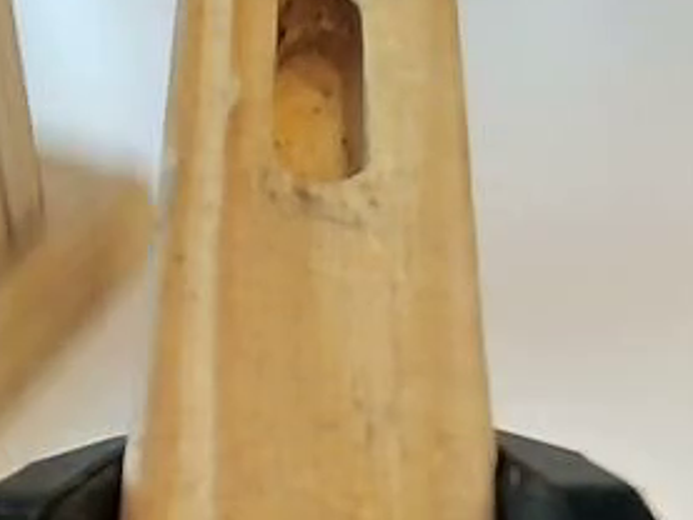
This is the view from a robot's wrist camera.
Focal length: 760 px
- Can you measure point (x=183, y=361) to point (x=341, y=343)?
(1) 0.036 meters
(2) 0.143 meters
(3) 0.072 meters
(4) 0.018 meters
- 4
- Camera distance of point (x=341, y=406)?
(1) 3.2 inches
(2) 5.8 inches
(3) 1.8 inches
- 1
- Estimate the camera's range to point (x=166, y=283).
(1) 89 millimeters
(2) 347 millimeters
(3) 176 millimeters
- 1
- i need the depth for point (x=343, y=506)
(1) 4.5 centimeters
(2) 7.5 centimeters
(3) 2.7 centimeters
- 2
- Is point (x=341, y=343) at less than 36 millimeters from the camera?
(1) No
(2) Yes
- 1
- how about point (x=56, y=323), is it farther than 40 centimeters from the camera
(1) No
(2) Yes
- 1
